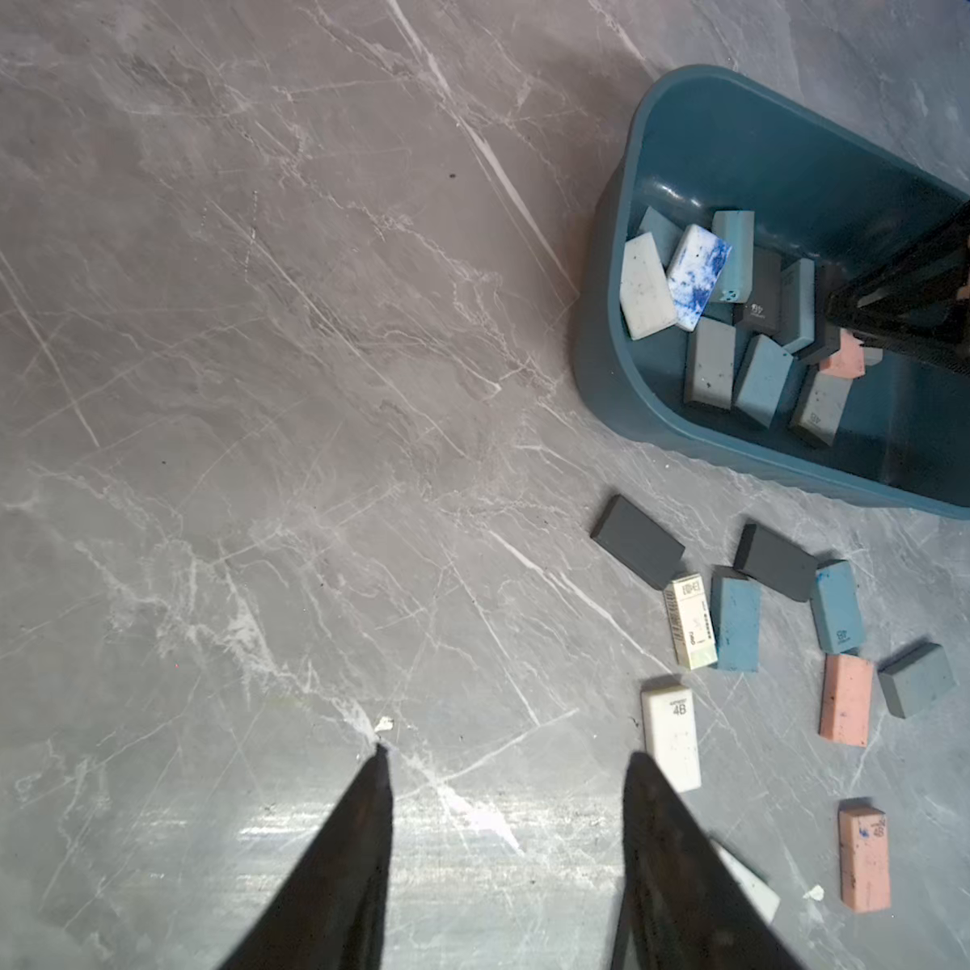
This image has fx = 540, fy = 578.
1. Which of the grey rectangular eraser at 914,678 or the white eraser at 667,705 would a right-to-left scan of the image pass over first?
the grey rectangular eraser
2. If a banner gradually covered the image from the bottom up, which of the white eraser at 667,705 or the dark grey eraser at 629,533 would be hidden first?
the white eraser
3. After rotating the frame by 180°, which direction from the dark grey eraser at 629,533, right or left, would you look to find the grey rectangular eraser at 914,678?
left
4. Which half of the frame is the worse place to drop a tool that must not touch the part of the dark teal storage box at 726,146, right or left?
right
